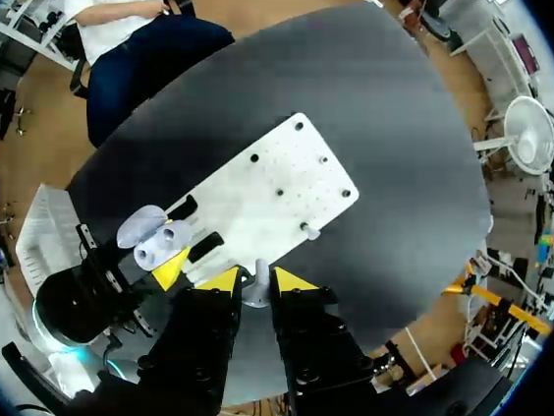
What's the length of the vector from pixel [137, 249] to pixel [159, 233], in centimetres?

2.7 centimetres

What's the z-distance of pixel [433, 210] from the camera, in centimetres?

32.7 centimetres

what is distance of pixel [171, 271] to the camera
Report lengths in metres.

0.148 metres

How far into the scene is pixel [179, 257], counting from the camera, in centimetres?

15.0 centimetres

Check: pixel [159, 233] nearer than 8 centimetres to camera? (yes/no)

no

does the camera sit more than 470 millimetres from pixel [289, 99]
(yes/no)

no

